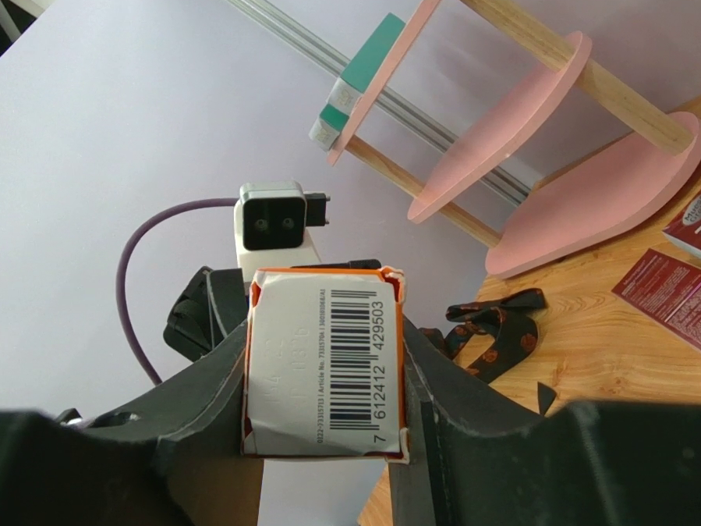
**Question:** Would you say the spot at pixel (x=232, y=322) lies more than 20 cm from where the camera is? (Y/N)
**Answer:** Y

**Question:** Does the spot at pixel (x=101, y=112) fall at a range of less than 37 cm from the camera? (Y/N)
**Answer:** N

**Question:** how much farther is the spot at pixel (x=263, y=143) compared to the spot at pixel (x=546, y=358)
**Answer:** about 31.6 cm

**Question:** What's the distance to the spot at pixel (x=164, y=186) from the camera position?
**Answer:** about 87.7 cm

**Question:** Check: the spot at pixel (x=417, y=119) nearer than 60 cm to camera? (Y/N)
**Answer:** N

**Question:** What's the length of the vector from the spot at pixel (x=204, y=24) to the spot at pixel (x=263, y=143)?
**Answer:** about 25.9 cm

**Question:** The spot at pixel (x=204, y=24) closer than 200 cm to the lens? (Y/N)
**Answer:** Y

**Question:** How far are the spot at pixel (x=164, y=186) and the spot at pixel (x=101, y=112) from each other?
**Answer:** about 17.1 cm

